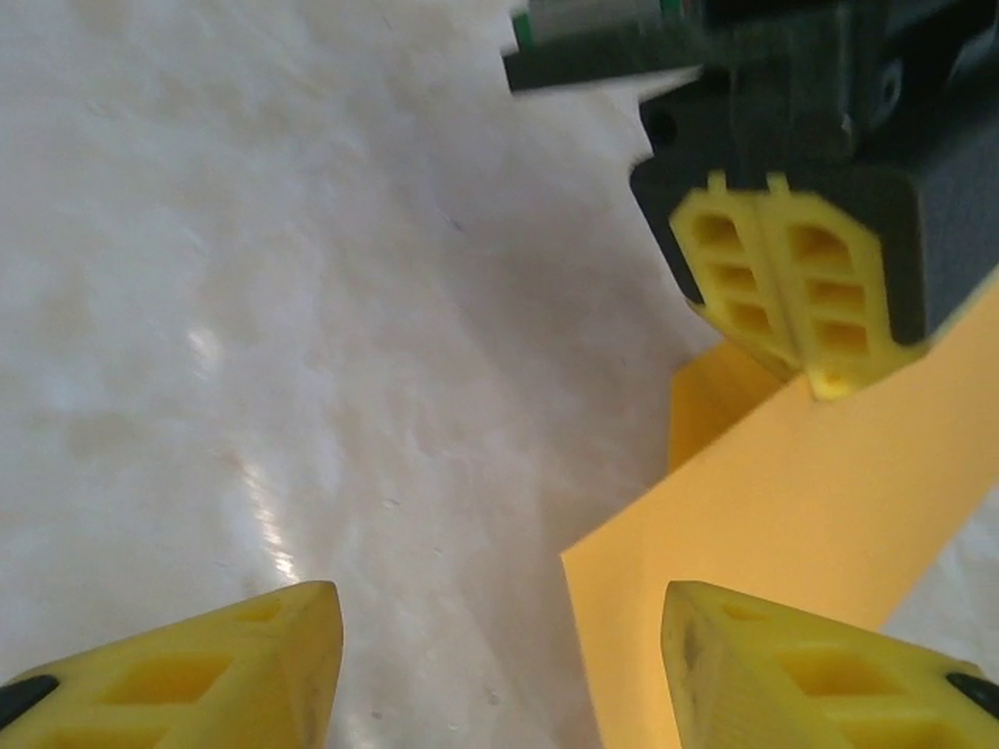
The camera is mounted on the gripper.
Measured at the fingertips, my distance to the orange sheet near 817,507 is 9 centimeters.
